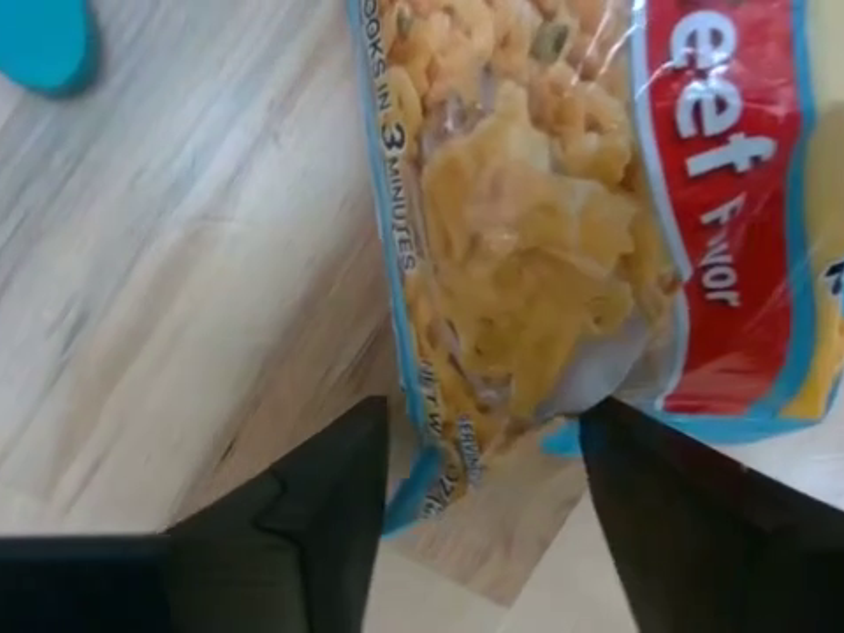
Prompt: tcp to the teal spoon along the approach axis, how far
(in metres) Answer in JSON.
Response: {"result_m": 0.007}

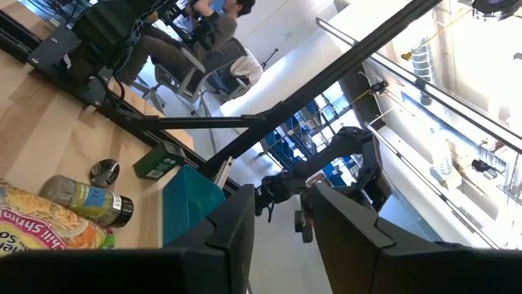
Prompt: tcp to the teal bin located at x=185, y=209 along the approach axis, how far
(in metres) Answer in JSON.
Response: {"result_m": 0.301}

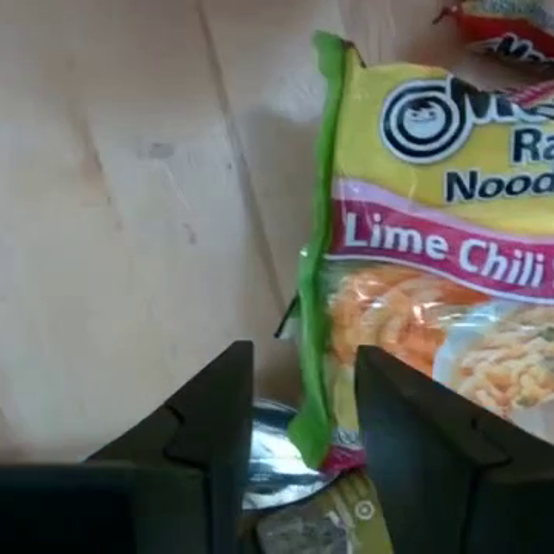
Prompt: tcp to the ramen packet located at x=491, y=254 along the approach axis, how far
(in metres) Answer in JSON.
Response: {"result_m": 0.023}

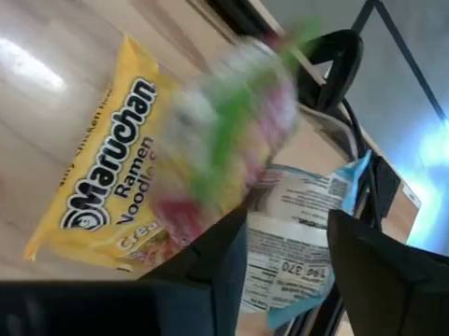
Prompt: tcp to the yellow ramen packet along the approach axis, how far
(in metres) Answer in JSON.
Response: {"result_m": 0.051}

